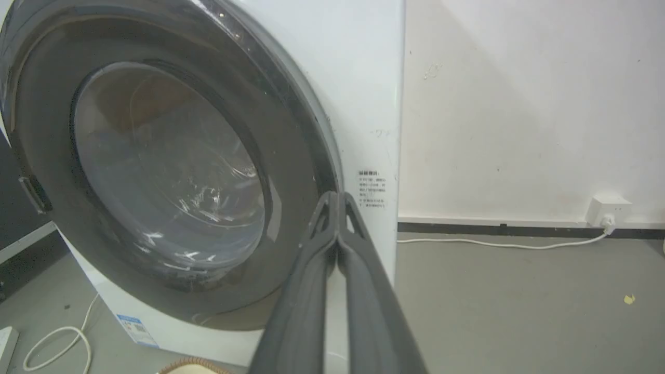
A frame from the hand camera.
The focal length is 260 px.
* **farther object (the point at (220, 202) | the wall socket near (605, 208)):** the wall socket near (605, 208)
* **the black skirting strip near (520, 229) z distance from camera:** 84.5 cm
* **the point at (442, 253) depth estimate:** 84.7 cm
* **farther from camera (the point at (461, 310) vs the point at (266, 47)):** the point at (461, 310)
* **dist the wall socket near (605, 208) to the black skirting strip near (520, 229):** 24.5 cm
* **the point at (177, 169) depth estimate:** 38.3 cm
